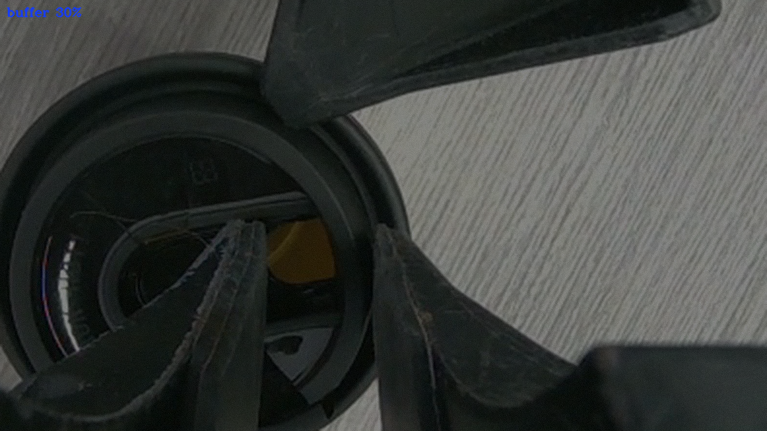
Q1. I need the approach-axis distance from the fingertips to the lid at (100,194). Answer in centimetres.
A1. 0.9 centimeters

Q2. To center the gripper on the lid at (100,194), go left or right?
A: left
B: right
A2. A

